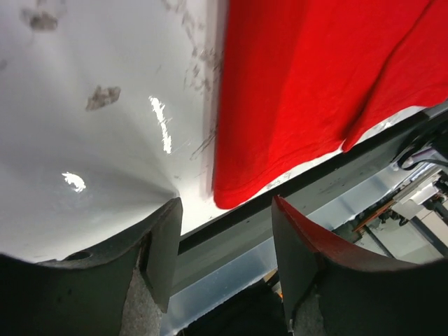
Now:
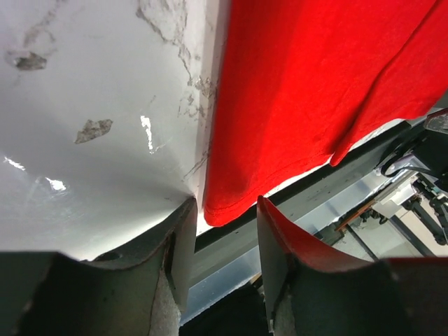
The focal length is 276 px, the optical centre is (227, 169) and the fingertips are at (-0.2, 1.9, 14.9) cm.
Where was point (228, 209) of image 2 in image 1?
[238, 191]
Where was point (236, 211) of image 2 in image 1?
[245, 194]
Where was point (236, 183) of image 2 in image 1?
[245, 163]
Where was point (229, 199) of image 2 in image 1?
[239, 180]
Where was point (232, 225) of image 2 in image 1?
[241, 214]
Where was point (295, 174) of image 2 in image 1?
[305, 160]
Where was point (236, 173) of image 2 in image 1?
[245, 153]
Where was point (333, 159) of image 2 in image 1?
[345, 145]
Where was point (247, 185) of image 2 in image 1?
[256, 166]
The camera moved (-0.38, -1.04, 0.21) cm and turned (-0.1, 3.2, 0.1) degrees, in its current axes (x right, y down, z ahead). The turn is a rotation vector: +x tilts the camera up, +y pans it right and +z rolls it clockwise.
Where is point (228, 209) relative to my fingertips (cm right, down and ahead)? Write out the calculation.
Match in image 1: (238, 191)
Lens distortion: small
With the camera's turn undone = (238, 191) rotated by (0.1, -3.2, -0.1) degrees = (223, 190)
Parallax in y = 190 − 209 = -19 px
Pixels from centre = 190 − 169 = 21 px
Depth = (focal length × move down − pixels from centre × move ahead) / parallax = (276 × (-1.04) − 21 × 0.21) / (-19) = (-287.04 − 4.41) / (-19) = -291.45 / (-19) = 15.3 cm
Right of the camera = (x − centre x) × depth / focal length = (228 − 227) × 15.3 / 276 = 0.1 cm
Down from the camera = (y − centre y) × depth / focal length = (209 − 169) × 15.3 / 276 = 2.2 cm
Offset = (right, down, depth) − fingertips = (0.1, 2.2, 15.3) − (-0.2, 1.9, 14.9) = (0.3, 0.3, 0.4) cm
Between the fingers? yes
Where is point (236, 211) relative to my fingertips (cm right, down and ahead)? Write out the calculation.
Match in image 1: (245, 194)
Lens distortion: small
With the camera's turn undone = (245, 194) rotated by (0.1, -3.2, -0.1) degrees = (230, 193)
Parallax in y = 193 − 211 = -18 px
Pixels from centre = 193 − 169 = 24 px
Depth = (focal length × move down − pixels from centre × move ahead) / parallax = (276 × (-1.04) − 24 × 0.21) / (-18) = (-287.04 − 5.04) / (-18) = -292.08 / (-18) = 16.2 cm
Right of the camera = (x − centre x) × depth / focal length = (236 − 227) × 16.2 / 276 = 0.5 cm
Down from the camera = (y − centre y) × depth / focal length = (211 − 169) × 16.2 / 276 = 2.5 cm
Offset = (right, down, depth) − fingertips = (0.5, 2.5, 16.2) − (-0.2, 1.9, 14.9) = (0.7, 0.6, 1.3) cm
Between the fingers? maybe
